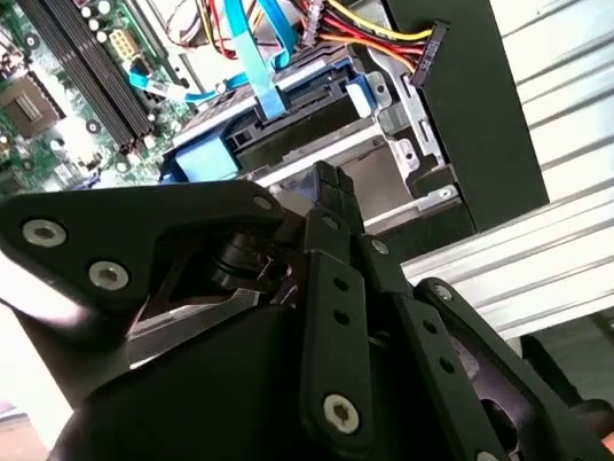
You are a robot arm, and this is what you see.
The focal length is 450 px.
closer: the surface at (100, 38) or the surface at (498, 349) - the surface at (498, 349)
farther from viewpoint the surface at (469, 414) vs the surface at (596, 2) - the surface at (596, 2)
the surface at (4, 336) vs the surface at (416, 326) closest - the surface at (4, 336)
